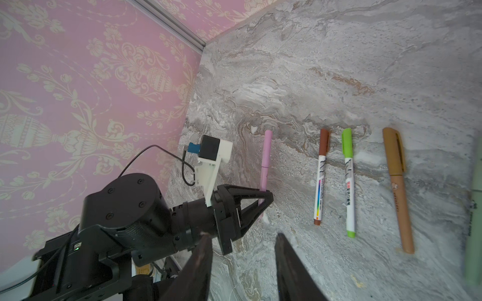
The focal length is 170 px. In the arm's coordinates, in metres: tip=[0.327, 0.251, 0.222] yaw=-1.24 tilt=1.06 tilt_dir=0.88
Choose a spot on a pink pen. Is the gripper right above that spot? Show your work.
Pink pen: pixel (268, 134)
Going straight down, the gripper lands at: (343, 229)
Gap right in the picture ~ -0.075 m
Gap up in the picture ~ 0.141 m
Picture right, in the arm's axes = (cos(yaw), sin(yaw)) = (cos(-1.24), sin(-1.24)) = (0.325, -0.946)
Picture up, in the arm's axes = (-sin(yaw), cos(yaw)) = (0.946, 0.325)
Move = gap right * picture right + gap up * picture up = -0.075 * (0.325, -0.946) + 0.141 * (0.946, 0.325) = (0.109, 0.117) m
Target = tip + move = (0.327, 0.251) + (0.109, 0.117) = (0.436, 0.368) m
Length of the move = sqrt(0.109**2 + 0.117**2) = 0.160 m
Lined up (within 0.02 m)? 0.160 >= 0.02, so no
